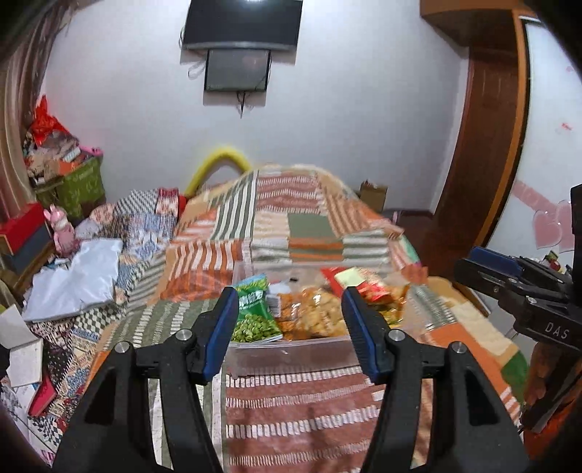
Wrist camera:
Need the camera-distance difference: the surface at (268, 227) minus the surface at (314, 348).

31 cm

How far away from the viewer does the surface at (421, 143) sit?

169 cm

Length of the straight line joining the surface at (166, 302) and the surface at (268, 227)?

29 cm

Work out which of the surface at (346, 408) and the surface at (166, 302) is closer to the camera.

The surface at (346, 408)

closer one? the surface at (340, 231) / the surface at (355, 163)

The surface at (340, 231)

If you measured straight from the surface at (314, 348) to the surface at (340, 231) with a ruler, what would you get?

37 cm

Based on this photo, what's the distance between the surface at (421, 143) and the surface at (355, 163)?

73 cm

